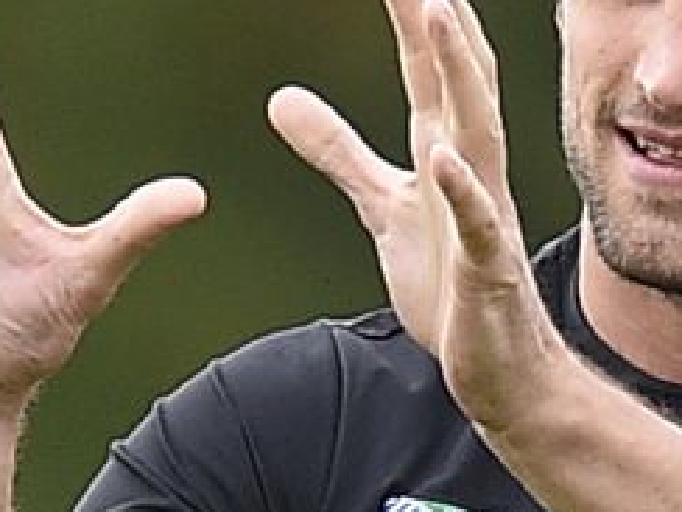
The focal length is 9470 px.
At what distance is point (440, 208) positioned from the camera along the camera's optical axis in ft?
32.7

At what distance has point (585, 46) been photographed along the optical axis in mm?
11313

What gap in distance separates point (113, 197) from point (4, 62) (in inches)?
34.5

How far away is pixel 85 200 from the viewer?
97.2 feet

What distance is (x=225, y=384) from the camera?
11.8 m

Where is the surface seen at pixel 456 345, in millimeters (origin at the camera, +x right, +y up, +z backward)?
(119, -92, -9752)

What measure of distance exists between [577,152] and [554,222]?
17890mm

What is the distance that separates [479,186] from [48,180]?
20.2m

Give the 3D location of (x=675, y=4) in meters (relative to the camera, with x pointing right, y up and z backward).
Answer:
(0.40, 0.30, -11.22)

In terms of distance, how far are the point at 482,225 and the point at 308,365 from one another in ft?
7.63

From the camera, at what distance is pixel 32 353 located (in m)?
10.4

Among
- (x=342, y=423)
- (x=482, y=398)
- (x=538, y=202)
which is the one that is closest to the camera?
(x=482, y=398)

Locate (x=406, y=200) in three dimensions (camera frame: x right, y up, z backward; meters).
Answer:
(0.07, 0.06, -10.17)

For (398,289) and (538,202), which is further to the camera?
(538,202)

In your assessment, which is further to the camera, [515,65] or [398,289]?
[515,65]

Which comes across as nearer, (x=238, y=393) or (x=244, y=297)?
(x=238, y=393)

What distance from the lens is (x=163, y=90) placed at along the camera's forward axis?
30.4 meters

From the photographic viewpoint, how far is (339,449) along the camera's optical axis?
1171 centimetres

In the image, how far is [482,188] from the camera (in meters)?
9.58

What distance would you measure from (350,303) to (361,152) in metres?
18.6

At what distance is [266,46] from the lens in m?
30.5

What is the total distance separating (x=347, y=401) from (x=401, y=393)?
7 cm

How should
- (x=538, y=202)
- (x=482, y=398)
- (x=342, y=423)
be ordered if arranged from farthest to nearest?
(x=538, y=202) → (x=342, y=423) → (x=482, y=398)
